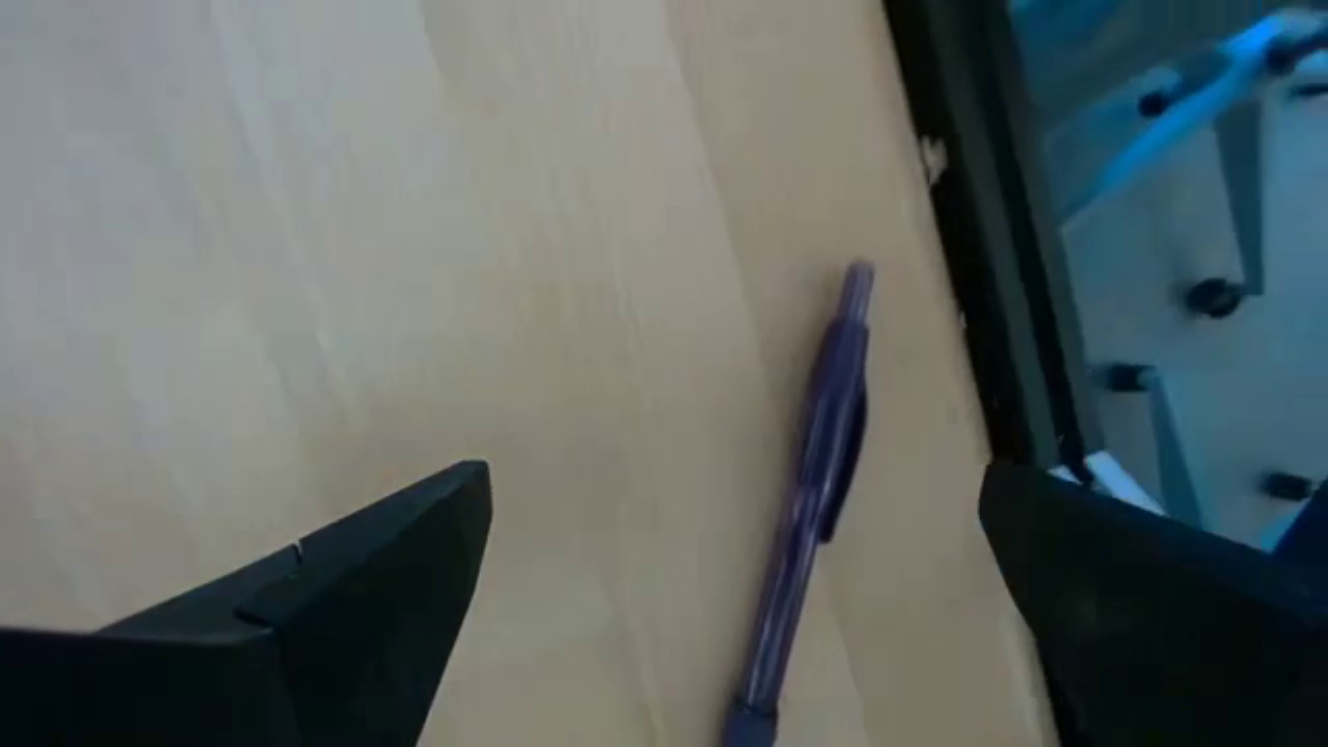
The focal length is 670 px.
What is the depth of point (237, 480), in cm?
12.6
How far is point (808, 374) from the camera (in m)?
0.145
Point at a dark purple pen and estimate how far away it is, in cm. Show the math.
Location: (808, 499)
Edge pixels: (785, 502), (839, 515)
Apparent span = √((839 - 785)² + (515 - 502)²) = 56 px
Real span ≈ 1.2 cm
Depth = focal length · real span / apparent span = 670 · 1.2 / 56 = 14.4 cm
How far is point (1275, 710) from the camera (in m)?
0.058
